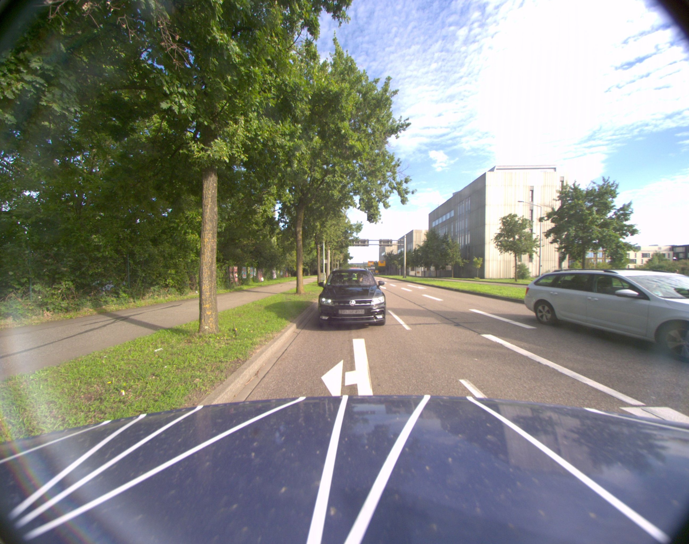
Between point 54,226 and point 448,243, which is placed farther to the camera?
point 448,243

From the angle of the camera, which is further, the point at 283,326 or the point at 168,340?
the point at 283,326

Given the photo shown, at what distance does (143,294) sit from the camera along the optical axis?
951 cm

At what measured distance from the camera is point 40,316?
6255 mm

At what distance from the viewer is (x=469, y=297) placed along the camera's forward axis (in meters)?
13.9

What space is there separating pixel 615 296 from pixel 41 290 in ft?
44.6

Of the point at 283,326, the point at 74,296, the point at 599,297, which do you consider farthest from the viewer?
the point at 74,296

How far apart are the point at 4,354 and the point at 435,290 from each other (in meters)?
19.7

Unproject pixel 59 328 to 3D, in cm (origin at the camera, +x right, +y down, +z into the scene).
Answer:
(-720, 136, 608)

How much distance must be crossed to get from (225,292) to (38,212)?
833 cm

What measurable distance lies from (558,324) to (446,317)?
2.99 metres

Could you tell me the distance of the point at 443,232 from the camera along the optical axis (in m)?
77.5

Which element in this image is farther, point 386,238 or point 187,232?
point 386,238

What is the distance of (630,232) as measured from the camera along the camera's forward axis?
69.1 ft

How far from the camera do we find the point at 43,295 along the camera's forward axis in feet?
20.7

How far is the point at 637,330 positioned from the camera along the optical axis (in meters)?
4.41

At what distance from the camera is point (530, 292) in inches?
277

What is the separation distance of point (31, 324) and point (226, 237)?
1313cm

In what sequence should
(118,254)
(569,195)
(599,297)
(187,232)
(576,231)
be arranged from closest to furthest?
(599,297) < (118,254) < (187,232) < (576,231) < (569,195)

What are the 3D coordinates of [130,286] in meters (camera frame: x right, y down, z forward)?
(-8.18, 0.46, 9.18)

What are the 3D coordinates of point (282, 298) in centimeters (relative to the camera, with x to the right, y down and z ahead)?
(-363, 133, 1381)

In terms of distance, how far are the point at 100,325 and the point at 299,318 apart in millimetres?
5345

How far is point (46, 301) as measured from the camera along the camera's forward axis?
627 cm
